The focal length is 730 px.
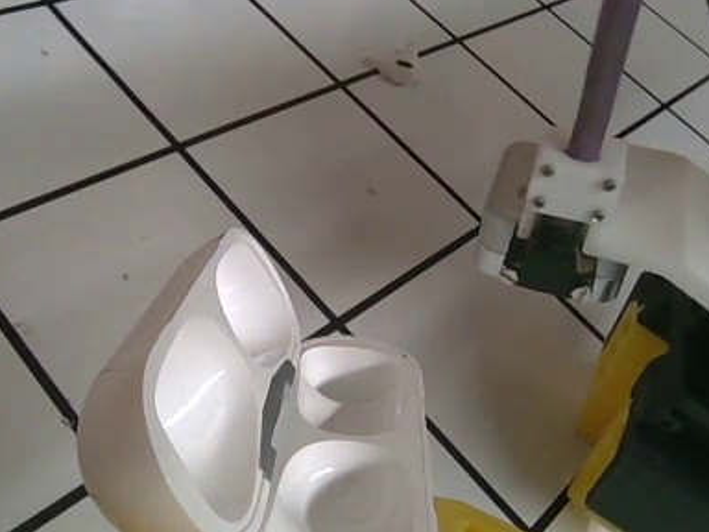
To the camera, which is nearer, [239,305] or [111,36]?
[239,305]

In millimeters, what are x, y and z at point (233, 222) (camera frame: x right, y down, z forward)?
(-48, -17, 286)

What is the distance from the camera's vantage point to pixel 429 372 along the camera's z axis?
10.89 inches

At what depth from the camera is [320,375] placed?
107 mm

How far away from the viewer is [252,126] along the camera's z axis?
322mm

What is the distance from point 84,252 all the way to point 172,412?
200 millimetres

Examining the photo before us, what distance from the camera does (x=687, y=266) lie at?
18.1cm

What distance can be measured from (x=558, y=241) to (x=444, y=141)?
17.8cm

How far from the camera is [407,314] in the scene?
290 mm

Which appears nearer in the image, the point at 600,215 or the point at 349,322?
the point at 600,215

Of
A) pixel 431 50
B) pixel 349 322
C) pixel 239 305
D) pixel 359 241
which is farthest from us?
pixel 431 50

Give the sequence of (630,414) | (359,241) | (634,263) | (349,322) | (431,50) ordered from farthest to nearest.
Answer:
(431,50) → (359,241) → (349,322) → (630,414) → (634,263)

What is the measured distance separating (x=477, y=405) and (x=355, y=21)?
0.749ft

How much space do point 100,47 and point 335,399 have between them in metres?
0.27

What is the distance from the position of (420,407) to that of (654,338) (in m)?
0.17

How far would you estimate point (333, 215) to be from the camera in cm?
30.8

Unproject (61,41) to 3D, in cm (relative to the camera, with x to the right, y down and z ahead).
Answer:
(-12.8, -9.8, 31.2)

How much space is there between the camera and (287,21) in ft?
1.24

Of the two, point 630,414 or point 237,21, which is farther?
point 237,21

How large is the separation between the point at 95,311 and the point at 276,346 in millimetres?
156

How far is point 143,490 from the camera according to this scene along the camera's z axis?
6.4cm

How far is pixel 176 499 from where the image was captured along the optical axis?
6.3 cm

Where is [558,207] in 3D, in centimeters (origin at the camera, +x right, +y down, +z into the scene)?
(5.2, -1.5, 19.1)
